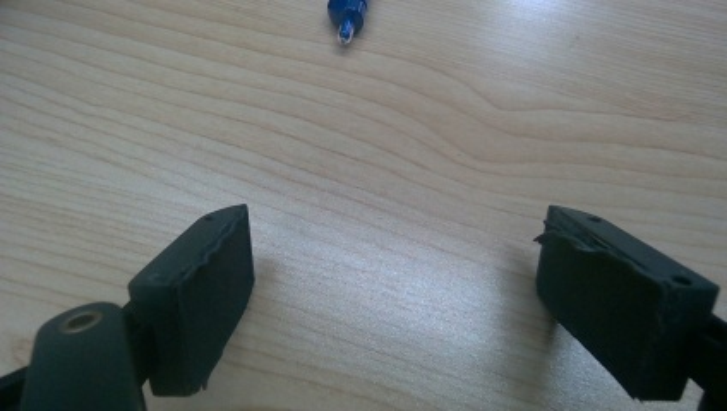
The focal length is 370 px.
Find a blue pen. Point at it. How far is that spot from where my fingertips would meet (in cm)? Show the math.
Where the fingertips would meet: pixel (392, 226), depth ~ 11.2 cm
Blue pen: pixel (342, 21), depth ~ 15.0 cm
Forward = object depth - fingertip depth = 15.0 - 11.2 = 3.8 cm
Right of the fingertips ~ -1.7 cm
Down from the fingertips ~ -8.1 cm
Total distance = sqrt(forward**2 + right**2 + down**2) = sqrt(3.8**2 + (-1.7)**2 + (-8.1)**2) = 9.1 cm
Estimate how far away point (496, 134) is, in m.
0.128
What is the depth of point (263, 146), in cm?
12.6
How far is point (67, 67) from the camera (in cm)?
14.5
